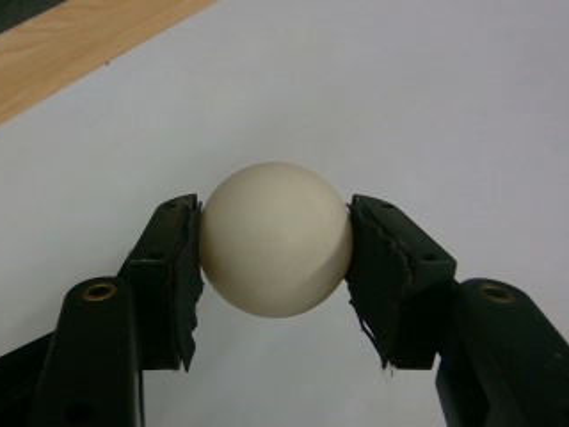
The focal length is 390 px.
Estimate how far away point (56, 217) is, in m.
0.22
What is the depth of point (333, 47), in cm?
28.0
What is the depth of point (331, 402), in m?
0.18
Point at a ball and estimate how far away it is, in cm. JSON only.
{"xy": [294, 278], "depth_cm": 8.6}
